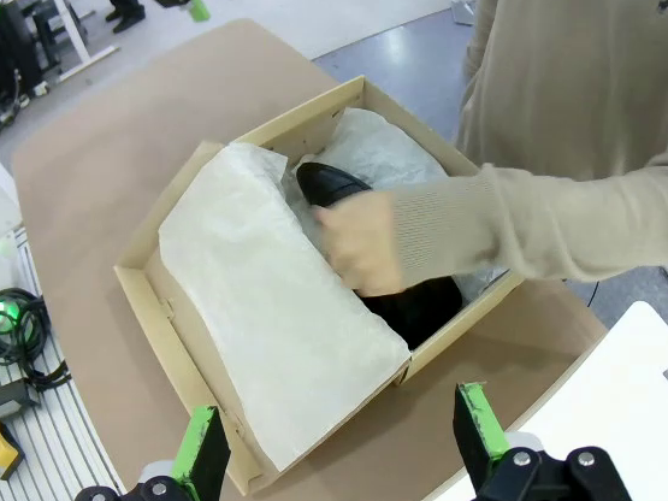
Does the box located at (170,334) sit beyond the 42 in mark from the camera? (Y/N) N.
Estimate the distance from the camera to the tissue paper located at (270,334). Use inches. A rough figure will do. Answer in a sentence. In this image, the depth of the tissue paper located at (270,334) is roughly 17 in.
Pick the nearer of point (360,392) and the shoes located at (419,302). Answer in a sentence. Of the two, point (360,392) and the shoes located at (419,302), the one nearest the camera is point (360,392).
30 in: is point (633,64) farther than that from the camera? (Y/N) N.
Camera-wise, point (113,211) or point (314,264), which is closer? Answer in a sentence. When point (113,211) and point (314,264) are compared by distance to the camera, the closer is point (314,264).
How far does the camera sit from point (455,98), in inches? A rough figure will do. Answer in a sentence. Looking through the camera, point (455,98) is about 80 in away.
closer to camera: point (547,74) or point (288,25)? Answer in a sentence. Measured from the camera, the closer of point (547,74) and point (288,25) is point (547,74).
